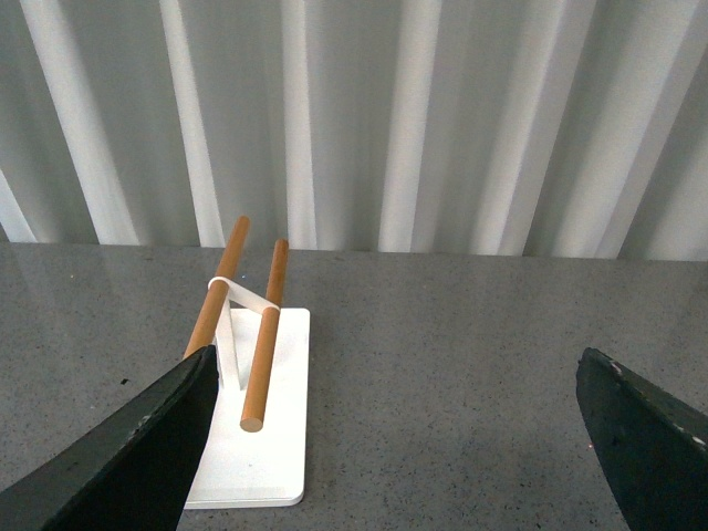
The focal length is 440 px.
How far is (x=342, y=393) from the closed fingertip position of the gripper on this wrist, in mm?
366

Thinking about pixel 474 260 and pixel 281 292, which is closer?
pixel 281 292

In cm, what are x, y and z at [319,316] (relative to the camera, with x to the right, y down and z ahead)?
(-4.4, 5.6, 55.9)

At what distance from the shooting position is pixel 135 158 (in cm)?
63.6

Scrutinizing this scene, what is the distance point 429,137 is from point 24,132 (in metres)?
0.571

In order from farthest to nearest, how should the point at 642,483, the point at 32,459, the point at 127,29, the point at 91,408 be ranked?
the point at 127,29, the point at 91,408, the point at 32,459, the point at 642,483

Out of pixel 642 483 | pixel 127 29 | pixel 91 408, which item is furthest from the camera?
pixel 127 29

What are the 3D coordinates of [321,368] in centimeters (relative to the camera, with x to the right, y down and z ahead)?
(-3.5, 10.5, 48.0)

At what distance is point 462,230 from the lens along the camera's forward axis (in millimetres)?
730

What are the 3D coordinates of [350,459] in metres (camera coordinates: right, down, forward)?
(-0.003, 0.164, 0.386)

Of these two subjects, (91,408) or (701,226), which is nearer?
(91,408)

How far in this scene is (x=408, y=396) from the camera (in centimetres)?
45.2

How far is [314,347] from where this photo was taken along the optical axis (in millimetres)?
508

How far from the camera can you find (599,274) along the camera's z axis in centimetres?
68.1

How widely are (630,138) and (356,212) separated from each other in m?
0.398

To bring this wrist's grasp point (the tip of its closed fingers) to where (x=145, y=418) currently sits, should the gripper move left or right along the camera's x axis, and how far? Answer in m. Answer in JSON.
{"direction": "left", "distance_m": 0.043}

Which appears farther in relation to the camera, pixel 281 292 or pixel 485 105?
pixel 485 105

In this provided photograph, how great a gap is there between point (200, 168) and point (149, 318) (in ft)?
0.709

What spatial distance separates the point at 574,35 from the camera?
535 millimetres

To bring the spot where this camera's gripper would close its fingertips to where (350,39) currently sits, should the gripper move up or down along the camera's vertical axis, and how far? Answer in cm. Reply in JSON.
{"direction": "up", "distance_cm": 30.8}

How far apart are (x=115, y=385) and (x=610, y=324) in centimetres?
59.4

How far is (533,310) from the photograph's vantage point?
0.594 m

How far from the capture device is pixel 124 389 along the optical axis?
442 millimetres

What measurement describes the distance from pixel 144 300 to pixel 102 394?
160mm

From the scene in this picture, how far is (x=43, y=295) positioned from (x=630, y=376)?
2.182 feet

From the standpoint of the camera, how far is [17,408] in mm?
416

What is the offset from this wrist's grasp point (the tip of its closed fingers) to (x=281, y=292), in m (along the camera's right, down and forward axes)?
(-0.076, -0.002, 0.312)
